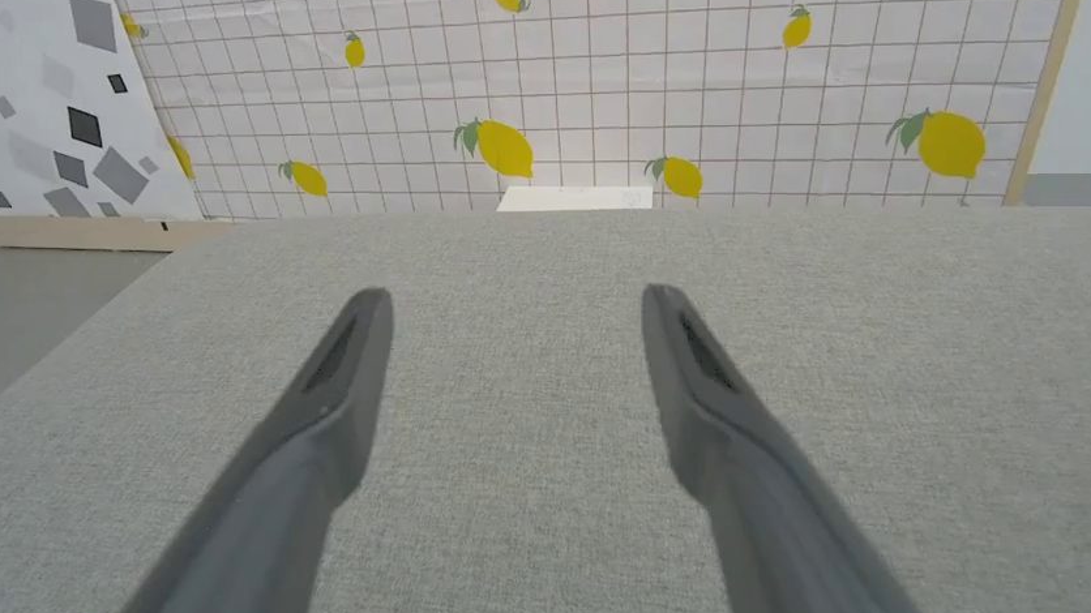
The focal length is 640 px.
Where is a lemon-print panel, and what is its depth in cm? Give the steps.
Position in the image: (600, 11)
Edge pixels: (137, 21), (1061, 4)
Apparent size = sqrt((1061 - 137)**2 + (21 - 4)**2) = 924 px
True size ~ 126.4 cm
Distance from the camera = focal length * true size / apparent size = 640 * 126.4 / 924 = 87.5 cm
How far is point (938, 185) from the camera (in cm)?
86.0
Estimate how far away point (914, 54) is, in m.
0.788
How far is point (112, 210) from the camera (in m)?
1.249
